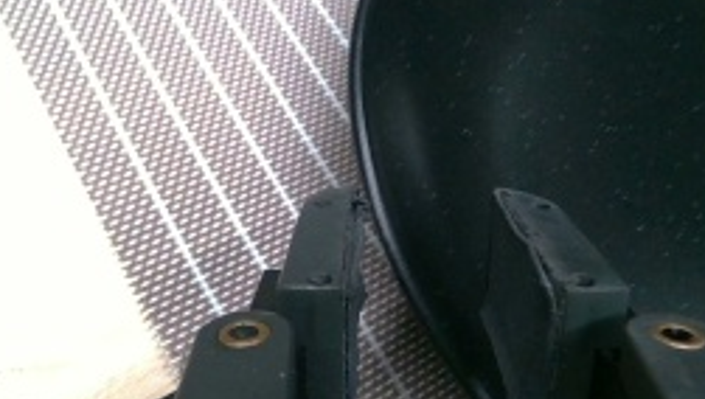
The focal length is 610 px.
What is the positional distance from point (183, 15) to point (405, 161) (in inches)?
2.96

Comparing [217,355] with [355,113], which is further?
[355,113]

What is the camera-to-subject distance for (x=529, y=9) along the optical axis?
179mm

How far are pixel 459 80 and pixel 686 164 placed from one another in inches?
2.87

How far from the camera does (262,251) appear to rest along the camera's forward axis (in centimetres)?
13.5

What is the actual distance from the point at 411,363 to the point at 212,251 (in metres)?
0.049

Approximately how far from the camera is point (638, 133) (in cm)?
17.4

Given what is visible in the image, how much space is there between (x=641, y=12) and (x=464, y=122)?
0.276 ft

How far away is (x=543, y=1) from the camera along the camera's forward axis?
182mm

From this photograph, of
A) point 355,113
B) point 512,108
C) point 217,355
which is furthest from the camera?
point 512,108

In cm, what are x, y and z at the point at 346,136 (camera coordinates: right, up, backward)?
(-0.1, 1.6, -15.6)

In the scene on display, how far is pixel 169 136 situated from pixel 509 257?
3.46 inches

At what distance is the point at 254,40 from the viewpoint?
0.533 feet

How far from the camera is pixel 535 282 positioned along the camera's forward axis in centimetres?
7.8

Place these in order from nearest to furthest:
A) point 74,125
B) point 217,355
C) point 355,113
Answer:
point 217,355 < point 355,113 < point 74,125

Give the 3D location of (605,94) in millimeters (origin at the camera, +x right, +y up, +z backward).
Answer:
(75, 31, -177)

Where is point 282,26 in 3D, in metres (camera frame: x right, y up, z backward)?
(-0.019, 0.047, -0.167)

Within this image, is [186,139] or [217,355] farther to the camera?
[186,139]

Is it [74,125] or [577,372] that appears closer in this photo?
[577,372]

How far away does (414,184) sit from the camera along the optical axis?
0.126 metres

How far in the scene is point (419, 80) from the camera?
148mm

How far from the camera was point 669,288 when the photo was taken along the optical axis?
0.489ft

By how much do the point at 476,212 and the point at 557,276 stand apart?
64mm
